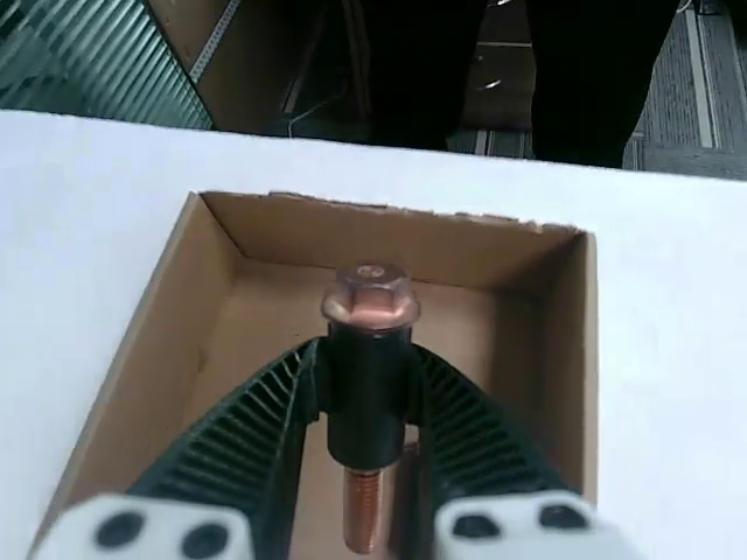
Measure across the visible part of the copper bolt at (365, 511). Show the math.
True span ≈ 1.0 cm
Edges: (343, 511), (379, 512)
Span in pixels = √((379 - 343)² + (512 - 511)²) = 36 px
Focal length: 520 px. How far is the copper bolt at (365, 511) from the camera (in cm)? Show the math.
Distance from the camera = focal length · true span / span in pixels = 520 · 1.0 / 36 = 14.4 cm
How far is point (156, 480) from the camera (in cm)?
8.5
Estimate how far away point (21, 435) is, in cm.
22.7
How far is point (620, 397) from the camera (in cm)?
20.9
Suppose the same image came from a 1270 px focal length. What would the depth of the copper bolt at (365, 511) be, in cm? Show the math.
Distance from the camera = focal length · true span / span in pixels = 1270 · 1.0 / 36 = 35.3 cm
